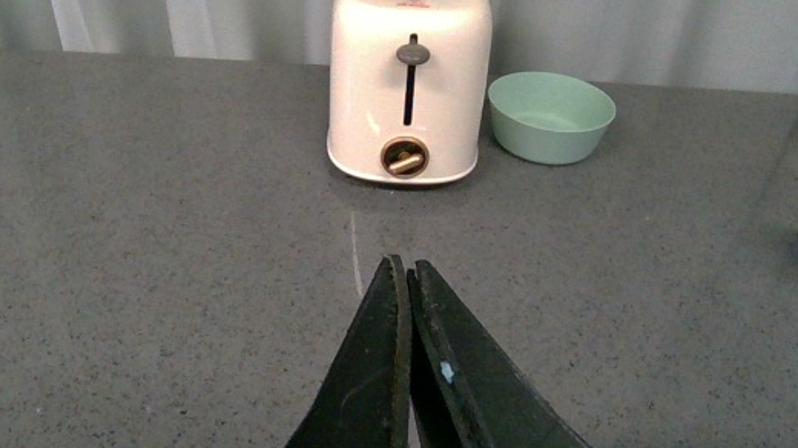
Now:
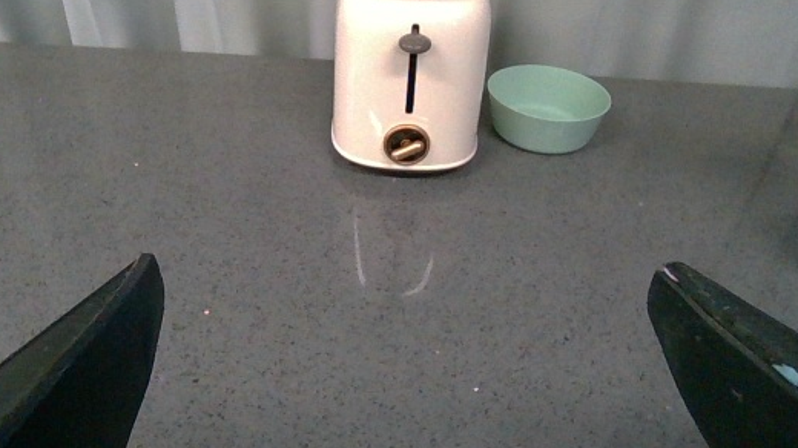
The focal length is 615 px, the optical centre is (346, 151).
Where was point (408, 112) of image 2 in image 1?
[407, 124]
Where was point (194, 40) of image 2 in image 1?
[187, 45]
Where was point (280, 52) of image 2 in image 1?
[275, 57]
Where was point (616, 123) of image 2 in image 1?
[620, 131]
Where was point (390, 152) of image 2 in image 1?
[388, 165]
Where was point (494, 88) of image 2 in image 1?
[495, 96]
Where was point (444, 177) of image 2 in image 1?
[443, 190]
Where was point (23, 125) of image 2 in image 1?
[10, 134]
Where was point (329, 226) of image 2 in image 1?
[324, 243]
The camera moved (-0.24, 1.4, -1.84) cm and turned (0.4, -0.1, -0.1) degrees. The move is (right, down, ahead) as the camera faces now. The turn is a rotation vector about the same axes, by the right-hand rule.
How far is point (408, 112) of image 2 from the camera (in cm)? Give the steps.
Match in image 1: (407, 124)
Lens distortion: small
Corrected for the turn = (407, 124) rotated by (-0.4, 0.1, 0.1) degrees = (408, 128)
Disparity in y = 128 − 112 = 16 px
Pixels from centre = 128 − 151 = -23 px
Depth = (focal length × move down − pixels from centre × move ahead) / disparity = (615 × 1.4 − (-23) × (-1.84)) / 16 = (861 − 42.32) / 16 = 818.68 / 16 = 51.2 cm
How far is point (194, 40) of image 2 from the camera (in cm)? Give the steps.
Match in image 1: (187, 45)
Lens distortion: small
Corrected for the turn = (187, 45) rotated by (-0.4, 0.1, 0.1) degrees = (189, 49)
Disparity in y = 49 − 40 = 9 px, too small to triangulate
Depth ≈ 78.8 cm
